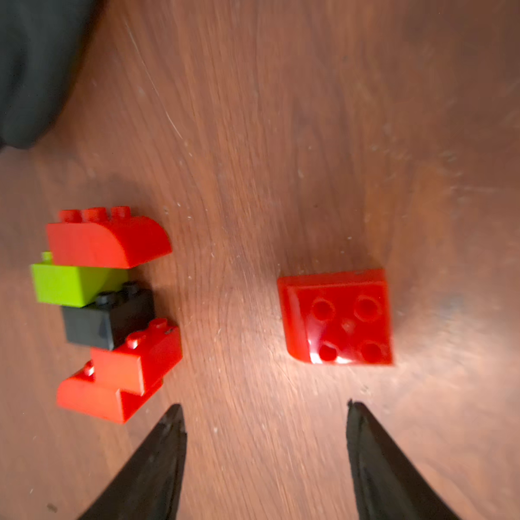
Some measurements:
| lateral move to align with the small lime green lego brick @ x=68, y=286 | Left: 0.099 m. |
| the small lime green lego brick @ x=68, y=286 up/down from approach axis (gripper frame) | Up: 0.012 m. |
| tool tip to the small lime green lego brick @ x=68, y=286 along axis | 0.057 m. |
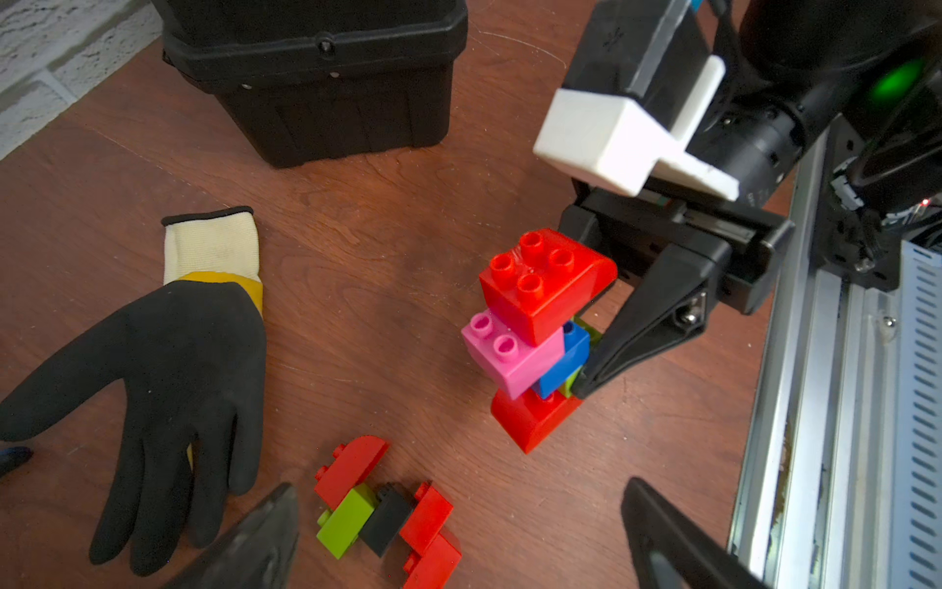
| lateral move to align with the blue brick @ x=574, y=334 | Right: 0.046 m. |
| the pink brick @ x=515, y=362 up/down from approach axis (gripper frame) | Up: 0.017 m. |
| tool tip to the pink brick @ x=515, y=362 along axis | 0.034 m. |
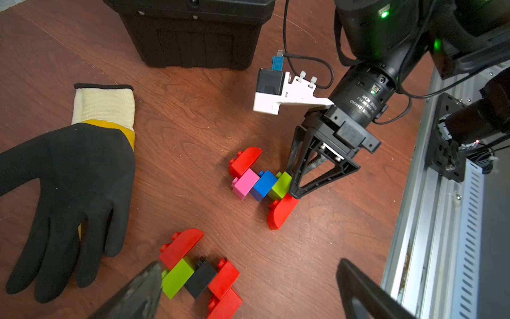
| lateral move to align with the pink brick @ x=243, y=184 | Left: 0.010 m. |
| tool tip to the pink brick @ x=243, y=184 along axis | 0.137 m. |
